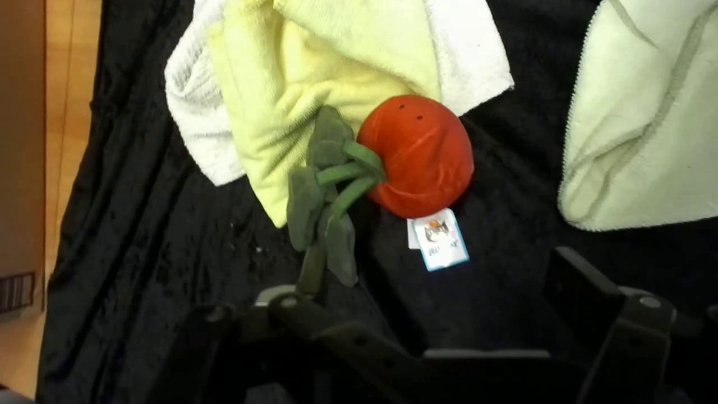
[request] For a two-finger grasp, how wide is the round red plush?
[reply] 0.057 m
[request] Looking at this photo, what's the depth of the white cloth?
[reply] 0.293 m
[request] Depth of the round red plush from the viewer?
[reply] 0.247 m
